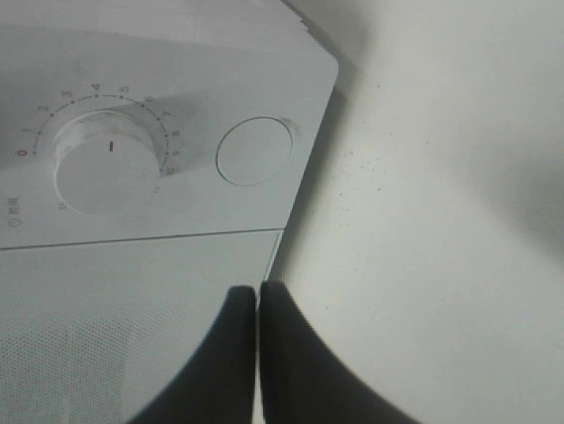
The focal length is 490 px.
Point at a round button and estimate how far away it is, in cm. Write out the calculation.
Position in the image: (252, 154)
Edge pixels: (226, 179), (282, 123)
Span in the image = sqrt((282 - 226)^2 + (179 - 123)^2) = 79 px
Real span ≈ 3.4 cm
Distance from the camera = focal length * real span / span in the image = 490 * 3.4 / 79 = 21.1 cm
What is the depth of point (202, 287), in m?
0.247
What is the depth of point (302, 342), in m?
0.086
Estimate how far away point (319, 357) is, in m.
0.081
